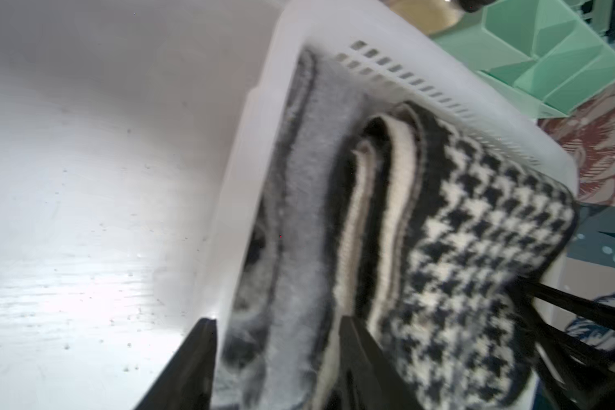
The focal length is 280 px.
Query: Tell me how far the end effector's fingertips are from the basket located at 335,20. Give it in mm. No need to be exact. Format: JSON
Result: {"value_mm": 124}
